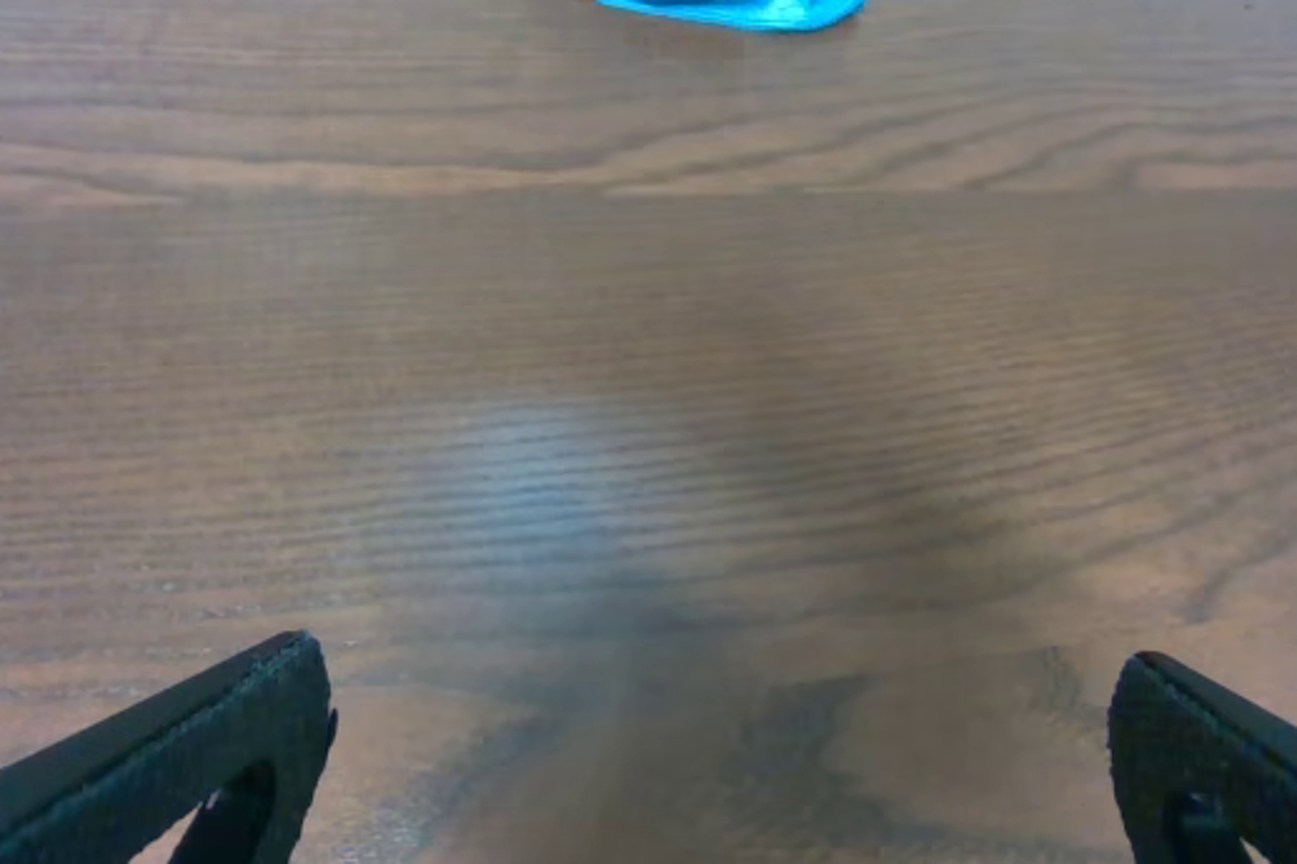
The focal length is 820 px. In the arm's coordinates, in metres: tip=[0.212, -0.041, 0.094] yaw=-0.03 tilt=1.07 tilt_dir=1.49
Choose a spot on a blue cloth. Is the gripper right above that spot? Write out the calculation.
Blue cloth: pixel (799, 6)
Where the gripper would land: (666, 852)
Offset right in the picture ≈ 0.044 m
Offset up in the picture ≈ 0.339 m
Picture right, in the arm's axes = (cos(yaw), sin(yaw)) = (cos(-0.03), sin(-0.03)) = (1.000, -0.030)
Picture up, in the arm's axes = (-sin(yaw), cos(yaw)) = (0.030, 1.000)
Move = offset right × picture right + offset up × picture up = 0.044 × (1.000, -0.030) + 0.339 × (0.030, 1.000) = (0.054, 0.338) m
New position = tip + move = (0.212, -0.041) + (0.054, 0.338) = (0.266, 0.297) m
Distance to move = √(0.054² + 0.338²) = 0.342 m
Lined up (within 0.02 m)? 0.342 ≥ 0.02, so no
